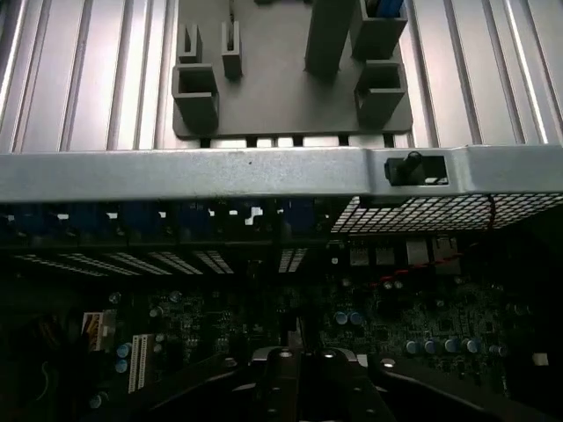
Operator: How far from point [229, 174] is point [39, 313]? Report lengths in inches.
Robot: I'd say 6.1 inches.
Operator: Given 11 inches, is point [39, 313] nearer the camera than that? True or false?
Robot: true
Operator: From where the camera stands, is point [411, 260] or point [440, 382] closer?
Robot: Closer: point [440, 382]
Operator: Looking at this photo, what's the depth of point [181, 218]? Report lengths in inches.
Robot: The camera is 5.2 inches from point [181, 218].
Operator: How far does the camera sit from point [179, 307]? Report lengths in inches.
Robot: The depth is 9.4 inches.
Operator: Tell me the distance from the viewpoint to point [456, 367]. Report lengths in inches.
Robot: Approximately 9.0 inches.
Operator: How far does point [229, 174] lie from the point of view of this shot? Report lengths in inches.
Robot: Maybe 4.1 inches.
